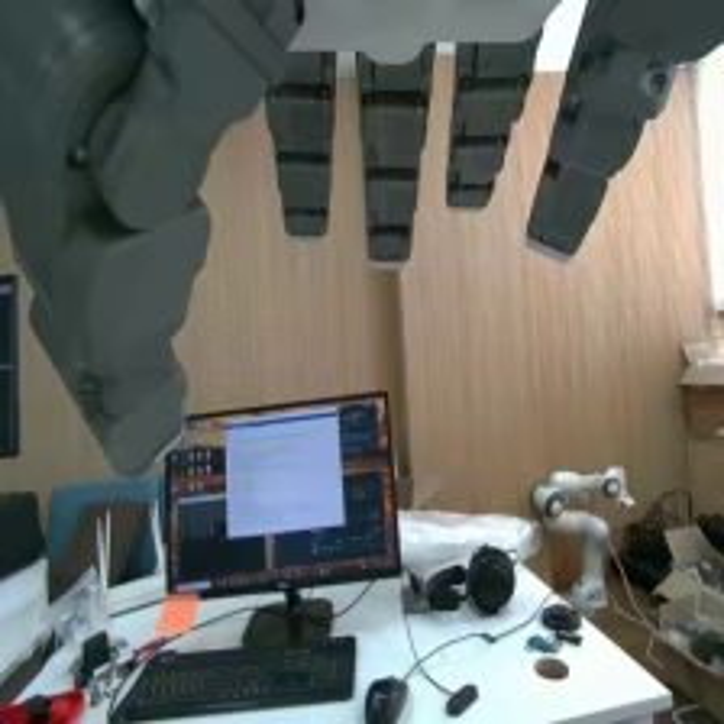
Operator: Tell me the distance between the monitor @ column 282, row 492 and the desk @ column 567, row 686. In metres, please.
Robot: Looks like 0.634 m.
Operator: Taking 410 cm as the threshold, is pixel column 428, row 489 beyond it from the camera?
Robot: no
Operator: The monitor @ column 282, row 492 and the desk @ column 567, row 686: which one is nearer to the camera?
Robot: Should be the desk.
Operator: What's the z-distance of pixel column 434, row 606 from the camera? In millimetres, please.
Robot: Close to 1018 mm.
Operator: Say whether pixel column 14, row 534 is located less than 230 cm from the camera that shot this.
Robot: yes
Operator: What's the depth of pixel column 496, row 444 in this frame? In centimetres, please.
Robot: Looks like 257.6 cm.
